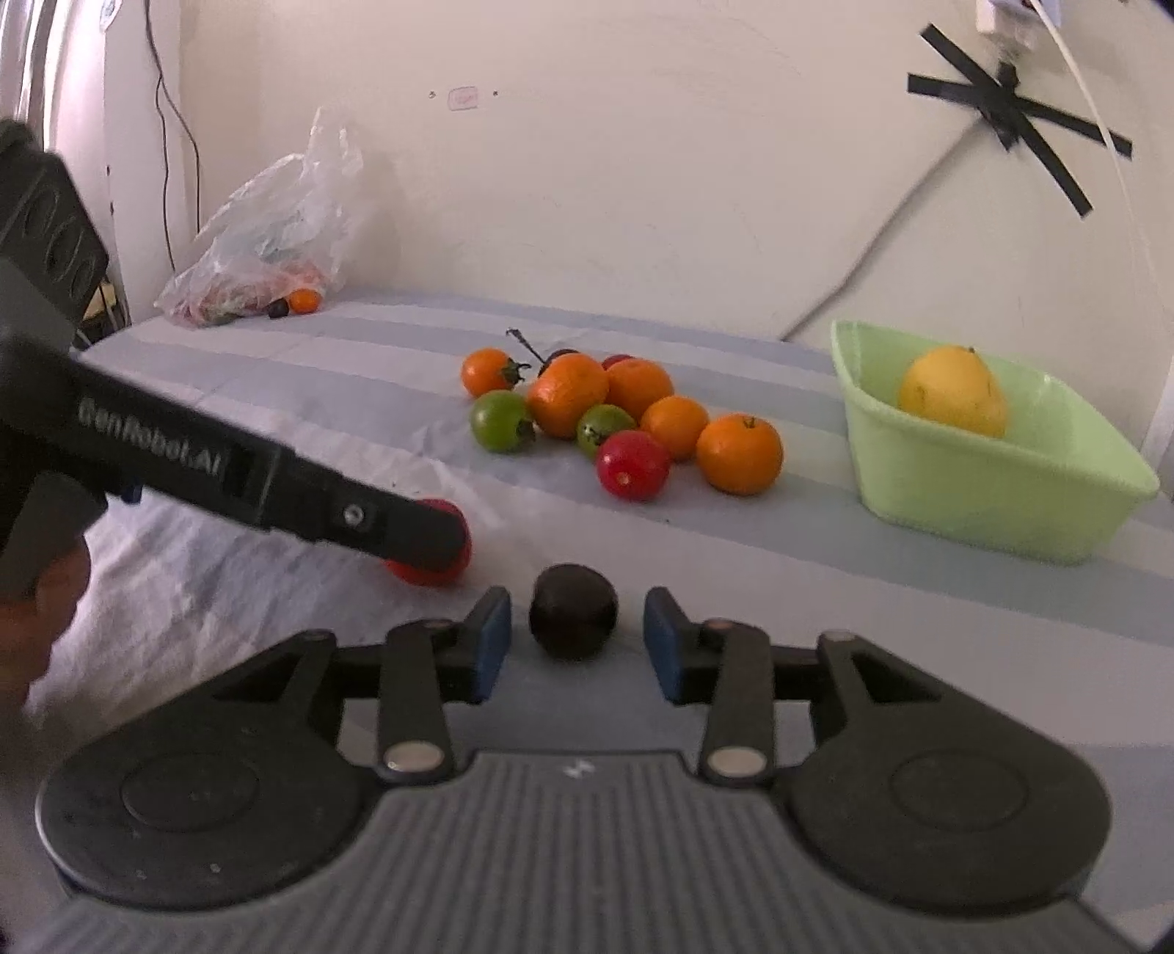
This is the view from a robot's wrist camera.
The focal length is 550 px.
**Question:** From where this photo was taken, how far away is the red tomato at (x=633, y=465)?
**Answer:** 21.2 centimeters.

**Question:** Say which is more distant from the camera: the pale green basket or the yellow pear-shaped fruit at (x=947, y=385).
**Answer:** The yellow pear-shaped fruit.

**Question:** How far should the jaws open to grab the red tomato at (x=633, y=465)?
**Answer:** 2.9 centimeters.

